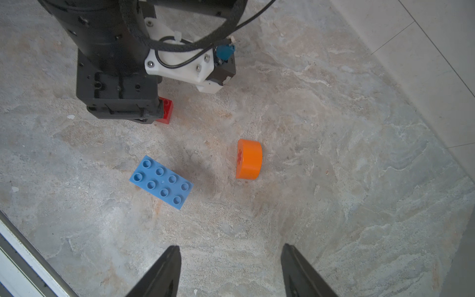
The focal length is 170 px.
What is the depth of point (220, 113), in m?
0.304
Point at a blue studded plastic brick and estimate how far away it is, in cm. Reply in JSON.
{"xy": [152, 176], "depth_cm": 19.0}
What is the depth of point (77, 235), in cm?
22.9
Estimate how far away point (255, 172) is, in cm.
27.1
